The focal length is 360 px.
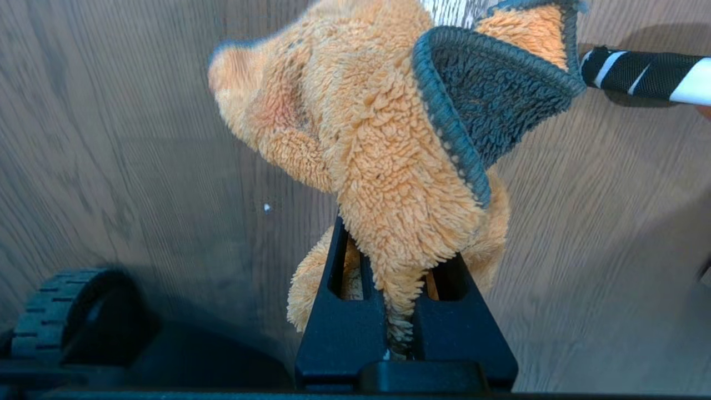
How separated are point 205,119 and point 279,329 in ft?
1.02

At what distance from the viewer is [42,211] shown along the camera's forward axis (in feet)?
1.41

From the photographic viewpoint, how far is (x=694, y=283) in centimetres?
49.1

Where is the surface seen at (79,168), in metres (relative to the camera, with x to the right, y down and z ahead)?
(-0.316, -0.036, 0.404)

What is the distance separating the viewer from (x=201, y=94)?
36.7 cm

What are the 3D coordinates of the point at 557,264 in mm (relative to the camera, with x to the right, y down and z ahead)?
(271, 86, 474)

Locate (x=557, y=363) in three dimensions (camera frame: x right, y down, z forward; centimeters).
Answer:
(32.2, 26.0, 56.2)

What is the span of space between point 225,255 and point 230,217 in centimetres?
5.9

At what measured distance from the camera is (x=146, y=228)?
44.1 cm

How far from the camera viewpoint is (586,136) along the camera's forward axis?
395 mm

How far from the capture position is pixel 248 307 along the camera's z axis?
49.8 centimetres

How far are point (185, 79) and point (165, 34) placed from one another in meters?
0.04

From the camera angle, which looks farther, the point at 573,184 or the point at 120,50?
the point at 573,184

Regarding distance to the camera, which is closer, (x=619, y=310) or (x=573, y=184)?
(x=573, y=184)

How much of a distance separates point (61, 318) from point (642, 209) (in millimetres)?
673

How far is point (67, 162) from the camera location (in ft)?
1.31

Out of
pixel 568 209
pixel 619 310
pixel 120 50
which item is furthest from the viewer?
pixel 619 310

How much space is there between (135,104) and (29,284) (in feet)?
1.06

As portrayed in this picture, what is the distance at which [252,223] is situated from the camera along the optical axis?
0.44 meters

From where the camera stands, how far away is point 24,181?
1.347 feet

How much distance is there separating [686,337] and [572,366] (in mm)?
173

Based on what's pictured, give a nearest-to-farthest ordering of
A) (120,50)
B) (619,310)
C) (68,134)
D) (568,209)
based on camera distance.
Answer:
(120,50)
(68,134)
(568,209)
(619,310)
